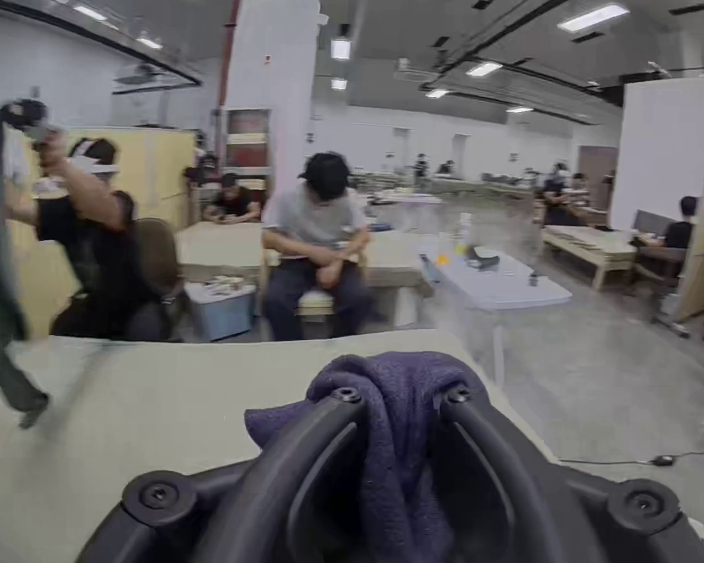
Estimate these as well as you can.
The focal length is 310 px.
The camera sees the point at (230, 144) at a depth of 3.4 meters.
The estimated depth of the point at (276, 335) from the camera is 1.5 meters.
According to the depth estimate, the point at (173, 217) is 2.9 meters from the camera.
